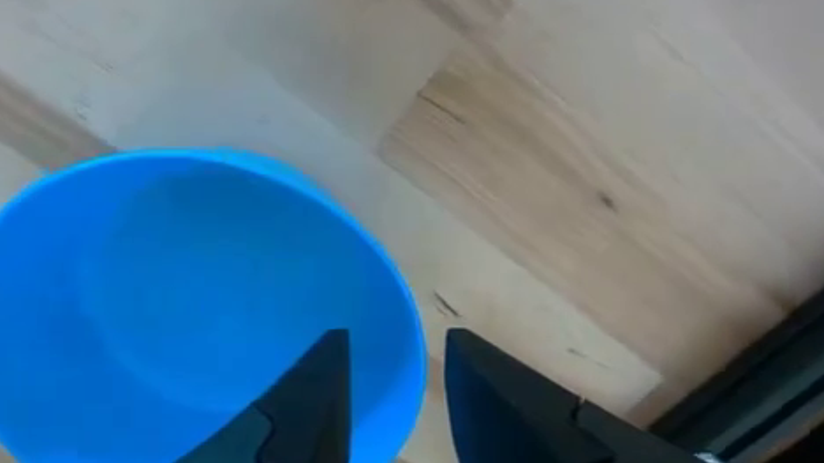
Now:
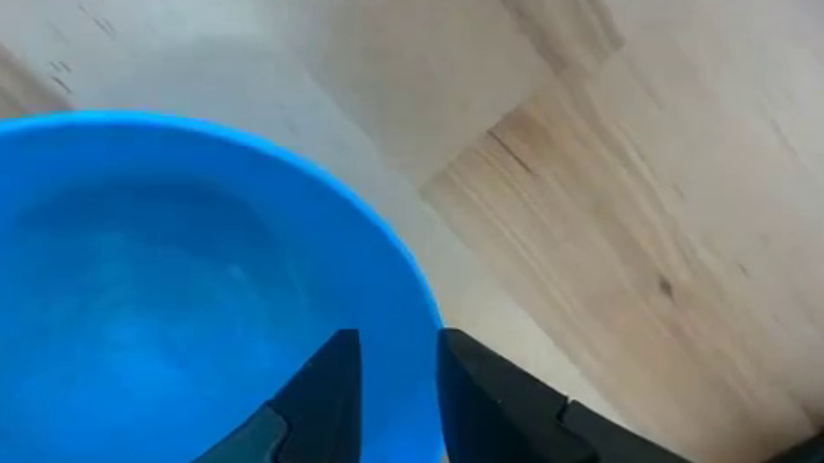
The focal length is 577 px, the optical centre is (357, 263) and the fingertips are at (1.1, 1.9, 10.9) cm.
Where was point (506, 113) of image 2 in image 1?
[430, 77]
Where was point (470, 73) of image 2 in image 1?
[393, 49]
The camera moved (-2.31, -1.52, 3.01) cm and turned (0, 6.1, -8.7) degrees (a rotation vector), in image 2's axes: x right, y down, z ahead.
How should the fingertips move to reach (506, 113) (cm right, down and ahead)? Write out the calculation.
Same point in image 1: (430, 77)
Lens distortion: small
Corrected for the turn = (430, 77) rotated by (0, -6.1, 8.7) degrees = (395, 87)
Disparity in x = 395 - 506 = -111 px
Pixels from centre = 395 - 357 = 38 px
Depth = (focal length * move right - pixels from centre * move ahead) / disparity = (577 * (-2.31) - 38 * 3.01) / (-111) = (-1332.87 - 114.38) / (-111) = -1447.25 / (-111) = 13.0 cm
Right of the camera = (x - centre x) * depth / focal length = (506 - 357) * 13.0 / 577 = 3.4 cm
Down from the camera = (y - centre y) * depth / focal length = (113 - 263) * 13.0 / 577 = -3.4 cm
From the fingertips = (right, down, depth) - fingertips = (3.4, -3.4, 13.0) - (1.1, 1.9, 10.9) = (2.3, -5.3, 2.1) cm
Would the fingertips close on that exact spot? no
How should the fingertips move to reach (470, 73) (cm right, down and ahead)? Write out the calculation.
Same point in image 1: (393, 49)
Lens distortion: small
Corrected for the turn = (393, 49) rotated by (0, -6.1, 8.7) degrees = (364, 53)
Disparity in x = 364 - 470 = -106 px
Pixels from centre = 364 - 357 = 7 px
Depth = (focal length * move right - pixels from centre * move ahead) / disparity = (577 * (-2.31) - 7 * 3.01) / (-106) = (-1332.87 - 21.07) / (-106) = -1353.94 / (-106) = 12.8 cm
Right of the camera = (x - centre x) * depth / focal length = (470 - 357) * 12.8 / 577 = 2.5 cm
Down from the camera = (y - centre y) * depth / focal length = (73 - 263) * 12.8 / 577 = -4.2 cm
From the fingertips = (right, down, depth) - fingertips = (2.5, -4.2, 12.8) - (1.1, 1.9, 10.9) = (1.4, -6.1, 1.9) cm
Would the fingertips close on that exact spot? no
